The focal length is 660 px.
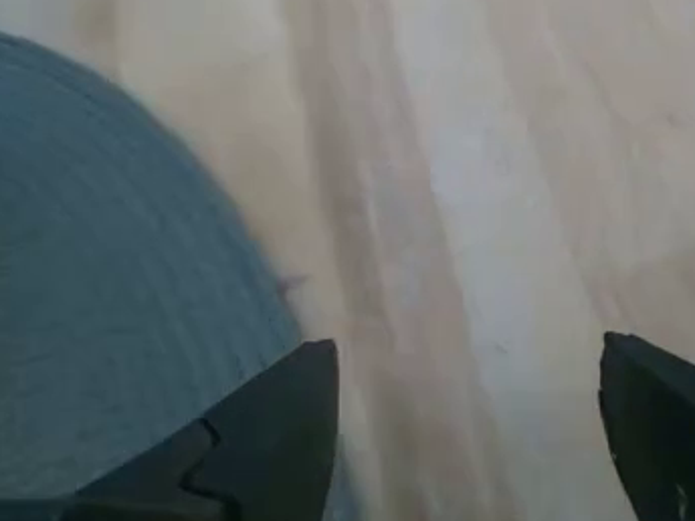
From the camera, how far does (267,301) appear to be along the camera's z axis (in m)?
0.146

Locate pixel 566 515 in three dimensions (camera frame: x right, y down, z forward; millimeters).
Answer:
(39, 45, 114)

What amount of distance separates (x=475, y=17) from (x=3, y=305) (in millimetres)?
136

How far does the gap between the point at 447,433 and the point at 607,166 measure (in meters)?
0.063

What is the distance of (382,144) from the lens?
0.150 m

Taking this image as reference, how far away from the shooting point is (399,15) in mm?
161

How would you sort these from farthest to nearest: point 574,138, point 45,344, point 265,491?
point 45,344
point 574,138
point 265,491

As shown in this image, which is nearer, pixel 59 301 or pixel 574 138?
pixel 574 138

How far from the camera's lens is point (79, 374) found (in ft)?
0.508

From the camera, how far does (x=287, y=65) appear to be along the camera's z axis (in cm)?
16.7

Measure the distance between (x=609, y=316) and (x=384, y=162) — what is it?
0.059 meters

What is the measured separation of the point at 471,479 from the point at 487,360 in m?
0.022

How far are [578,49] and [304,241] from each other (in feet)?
0.248

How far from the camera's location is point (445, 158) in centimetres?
14.4

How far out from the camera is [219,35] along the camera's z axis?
6.99 inches

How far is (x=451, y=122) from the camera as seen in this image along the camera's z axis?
14.7 centimetres

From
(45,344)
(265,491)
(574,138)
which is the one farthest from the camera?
(45,344)

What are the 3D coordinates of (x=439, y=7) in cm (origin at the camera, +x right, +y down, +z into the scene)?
(2.3, -6.3, 15.8)

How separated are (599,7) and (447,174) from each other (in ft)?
0.175

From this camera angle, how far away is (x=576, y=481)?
0.116 m

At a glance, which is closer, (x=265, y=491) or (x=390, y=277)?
(x=265, y=491)

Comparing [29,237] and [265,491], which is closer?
[265,491]

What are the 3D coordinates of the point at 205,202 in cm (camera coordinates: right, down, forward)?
(-3.4, -1.4, 16.0)
